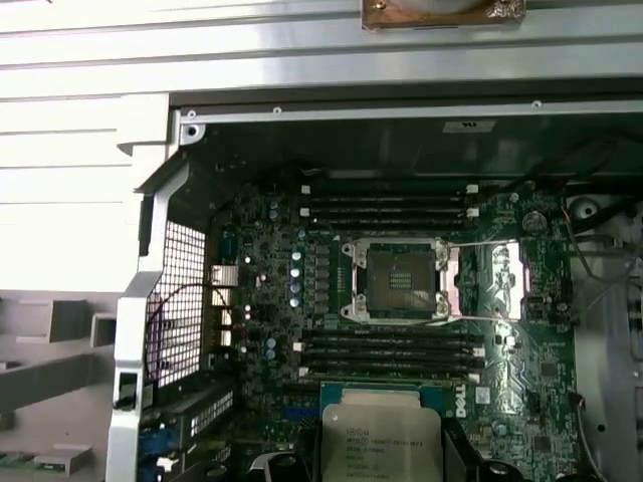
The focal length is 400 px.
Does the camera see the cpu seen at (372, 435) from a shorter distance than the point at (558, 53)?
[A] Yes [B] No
A
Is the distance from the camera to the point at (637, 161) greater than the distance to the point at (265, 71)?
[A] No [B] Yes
A
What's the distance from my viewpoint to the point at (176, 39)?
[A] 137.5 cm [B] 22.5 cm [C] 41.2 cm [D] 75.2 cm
C
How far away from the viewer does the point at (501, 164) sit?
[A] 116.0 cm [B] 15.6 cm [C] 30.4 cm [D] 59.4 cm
C
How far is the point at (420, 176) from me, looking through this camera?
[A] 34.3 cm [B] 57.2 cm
A
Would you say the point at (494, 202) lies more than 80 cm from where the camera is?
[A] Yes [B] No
B
